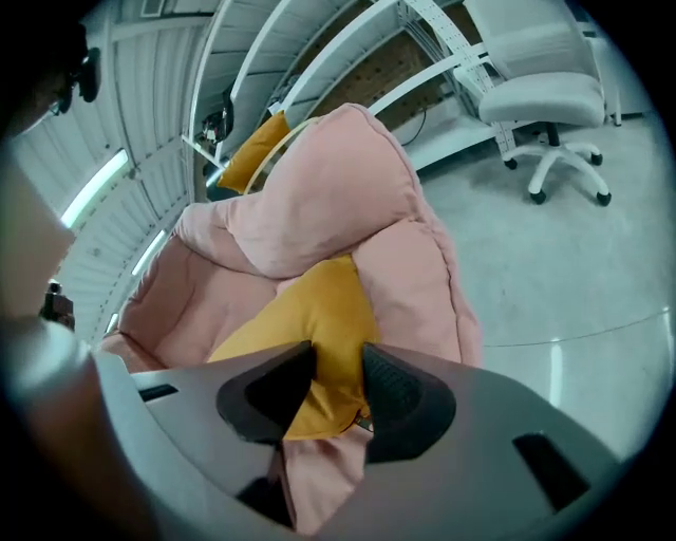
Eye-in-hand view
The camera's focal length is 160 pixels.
Input: am i right that the spot at pixel <468, 264> is further from camera than the spot at pixel <360, 210>
Output: Yes
Input: If I'm looking through this camera, how far away is the spot at pixel <356, 243>? I need it in mm. A rough figure will do. Write numbers in words.
Output: Two hundred ten millimetres
Input: Distance from the spot at pixel <369, 130> to the spot at pixel <340, 123>? I need it in mm. A rough figure will do. Write numbers in words.
Output: Thirty-six millimetres
Input: What's farther from the viewpoint: the spot at pixel <340, 123> or the spot at pixel <210, 196>?
Output: The spot at pixel <210, 196>
Input: Is the spot at pixel <369, 130> more remote from the camera than the spot at pixel <280, 137>?
Output: No
